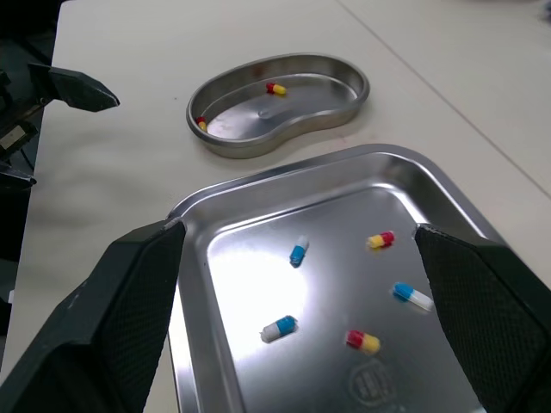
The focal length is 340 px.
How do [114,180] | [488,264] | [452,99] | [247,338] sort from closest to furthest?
[488,264] → [247,338] → [114,180] → [452,99]

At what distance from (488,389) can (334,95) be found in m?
0.315

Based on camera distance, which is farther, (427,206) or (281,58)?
(281,58)

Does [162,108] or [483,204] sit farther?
[162,108]

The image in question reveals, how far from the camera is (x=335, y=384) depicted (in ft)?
0.621

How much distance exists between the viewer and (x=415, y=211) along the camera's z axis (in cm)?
25.8

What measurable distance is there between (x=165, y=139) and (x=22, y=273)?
158mm

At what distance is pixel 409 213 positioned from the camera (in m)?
0.259

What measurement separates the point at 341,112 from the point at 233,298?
18.9cm

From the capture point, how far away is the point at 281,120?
0.324m

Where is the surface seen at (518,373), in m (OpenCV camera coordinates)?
(0.045, 0.030, 0.061)

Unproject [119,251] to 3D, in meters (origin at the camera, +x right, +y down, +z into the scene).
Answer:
(-0.033, 0.009, 0.071)

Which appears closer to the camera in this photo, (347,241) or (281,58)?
(347,241)

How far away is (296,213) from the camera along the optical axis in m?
0.262

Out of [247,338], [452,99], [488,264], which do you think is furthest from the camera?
[452,99]

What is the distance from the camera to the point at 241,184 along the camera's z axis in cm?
25.2

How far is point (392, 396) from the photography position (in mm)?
185

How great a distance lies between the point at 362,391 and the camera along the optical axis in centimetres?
18.7

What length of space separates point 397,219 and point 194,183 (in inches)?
6.56

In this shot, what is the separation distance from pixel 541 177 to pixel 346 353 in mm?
227

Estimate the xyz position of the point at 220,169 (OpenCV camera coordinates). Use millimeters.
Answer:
(-47, -35, 293)

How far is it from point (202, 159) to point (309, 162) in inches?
3.93

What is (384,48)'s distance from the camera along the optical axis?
0.410 meters
